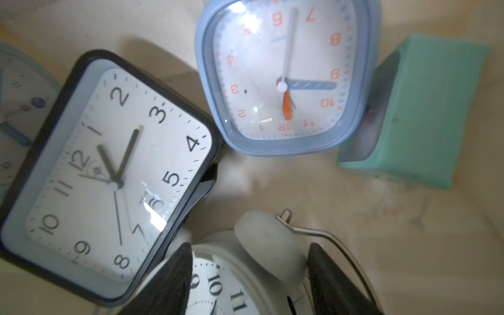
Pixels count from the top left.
The camera's distance to the mint-green alarm clock located at <419, 93> comes out to 7.7 centimeters.
With the gripper as reference, the mint-green alarm clock located at <419, 93> sits to the right.
